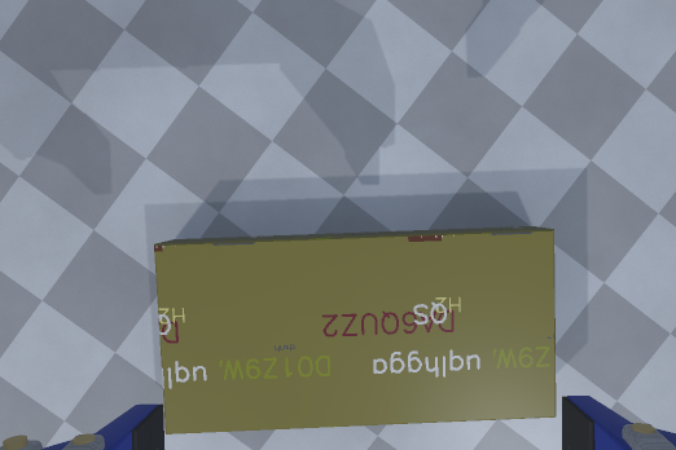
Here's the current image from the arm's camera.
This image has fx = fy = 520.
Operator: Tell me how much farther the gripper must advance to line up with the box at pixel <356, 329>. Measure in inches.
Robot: 3.9in.
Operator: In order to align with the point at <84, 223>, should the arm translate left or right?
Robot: Left.
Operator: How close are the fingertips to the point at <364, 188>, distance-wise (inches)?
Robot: 5.8in.
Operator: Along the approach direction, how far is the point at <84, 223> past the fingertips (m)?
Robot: 0.124m.
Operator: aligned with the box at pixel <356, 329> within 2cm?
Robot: Yep.
